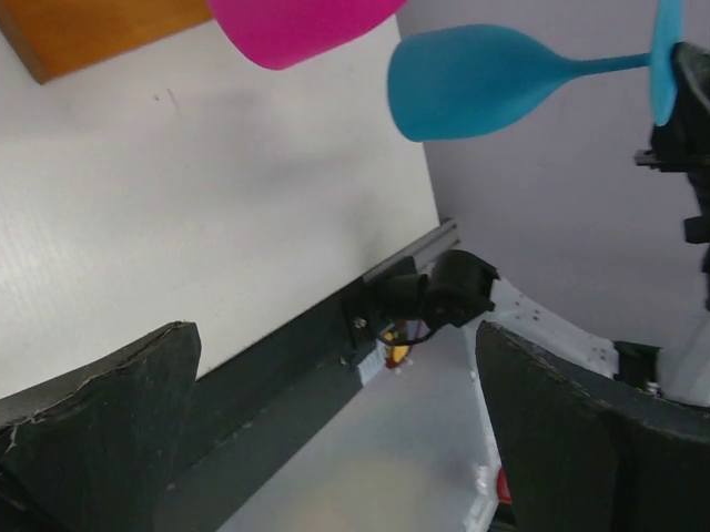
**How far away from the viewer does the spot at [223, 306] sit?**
About 17.1 in.

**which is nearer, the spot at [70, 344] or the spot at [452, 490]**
The spot at [70, 344].

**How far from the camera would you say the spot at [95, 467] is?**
About 3.4 in.

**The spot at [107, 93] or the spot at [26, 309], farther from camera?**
The spot at [107, 93].

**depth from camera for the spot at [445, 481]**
About 31.3 in.

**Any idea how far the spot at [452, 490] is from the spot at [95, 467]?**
About 32.8 in.

